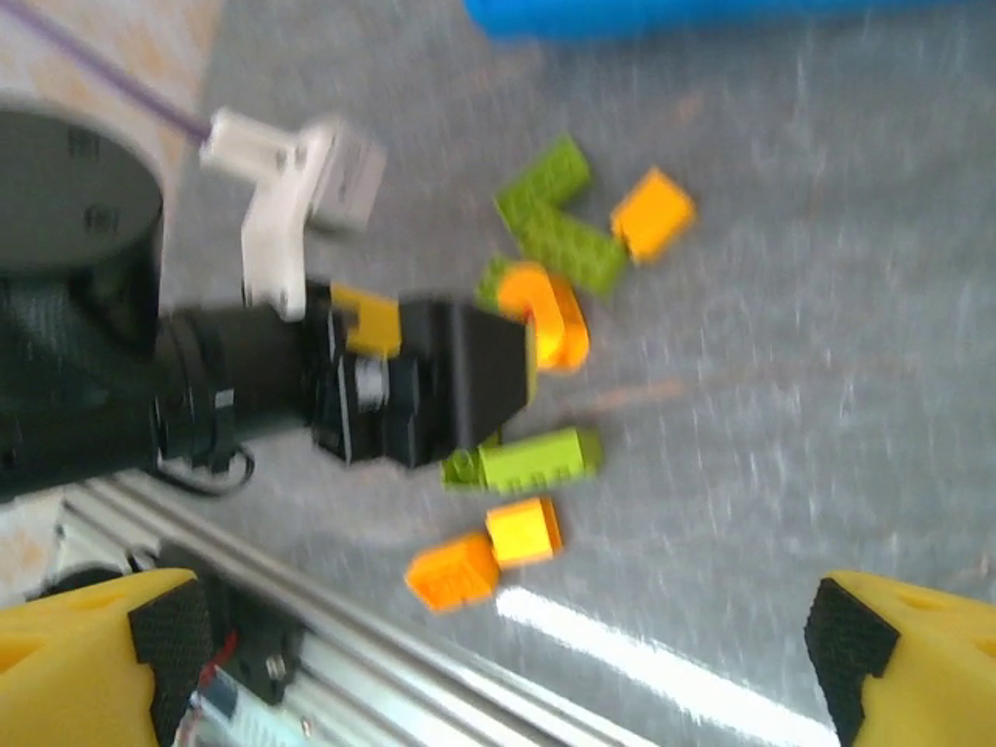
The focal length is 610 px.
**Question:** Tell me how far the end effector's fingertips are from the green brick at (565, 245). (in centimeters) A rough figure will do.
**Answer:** From the fingertips, the distance to the green brick at (565, 245) comes to 30 centimeters.

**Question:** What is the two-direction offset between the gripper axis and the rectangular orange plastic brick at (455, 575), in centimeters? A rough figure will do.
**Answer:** Aligning the claw with the rectangular orange plastic brick at (455, 575) in the end effector's frame takes 3 centimeters to the left and 20 centimeters down.

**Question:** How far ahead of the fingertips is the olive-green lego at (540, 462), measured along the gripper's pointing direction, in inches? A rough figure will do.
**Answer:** Projected onto the approach axis, the distance from the fingertips to the olive-green lego at (540, 462) comes to 9 inches.

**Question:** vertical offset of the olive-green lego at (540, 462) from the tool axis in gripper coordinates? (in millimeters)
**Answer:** In the gripper frame, the vertical correction needed to align with the olive-green lego at (540, 462) is 127 millimeters down.

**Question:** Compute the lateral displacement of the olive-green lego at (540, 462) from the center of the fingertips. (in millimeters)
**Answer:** In the left-right direction, the olive-green lego at (540, 462) is displaced from the claw by 20 millimeters to the right.

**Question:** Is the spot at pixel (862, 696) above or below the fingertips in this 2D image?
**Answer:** In the 2D image, the spot at pixel (862, 696) is below the fingertips.

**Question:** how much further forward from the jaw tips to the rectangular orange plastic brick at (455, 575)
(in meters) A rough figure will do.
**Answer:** Depth-wise, along the approach, the rectangular orange plastic brick at (455, 575) lies in front of the fingers by 0.21 meters.

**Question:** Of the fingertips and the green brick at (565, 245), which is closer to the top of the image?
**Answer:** The green brick at (565, 245) is closer to the top edge than the fingertips.

